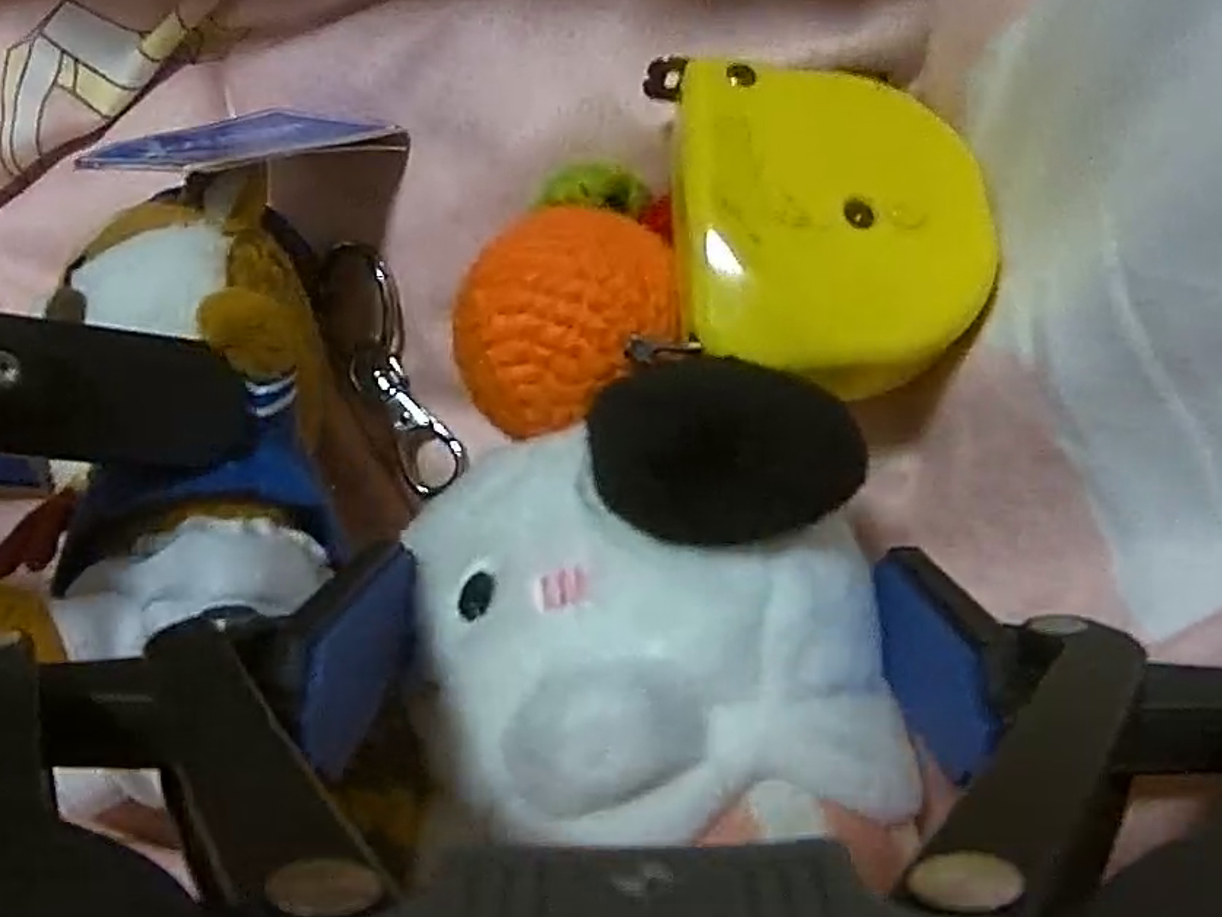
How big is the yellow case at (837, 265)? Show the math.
Real size ≈ 5.1 cm
Opposite edges: (808, 70), (858, 402)
Size in pixels = √((858 - 808)² + (402 - 70)²) = 336 px
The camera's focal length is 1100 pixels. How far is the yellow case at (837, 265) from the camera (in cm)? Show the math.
Distance from the camera = focal length × real size / size in pixels = 1100 × 5.1 / 336 = 16.7 cm
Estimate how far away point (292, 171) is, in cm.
22.4
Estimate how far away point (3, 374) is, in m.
0.121
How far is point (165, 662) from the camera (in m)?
0.085
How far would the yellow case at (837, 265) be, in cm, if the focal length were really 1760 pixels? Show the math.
Distance from the camera = focal length × real size / size in pixels = 1760 × 5.1 / 336 = 26.7 cm
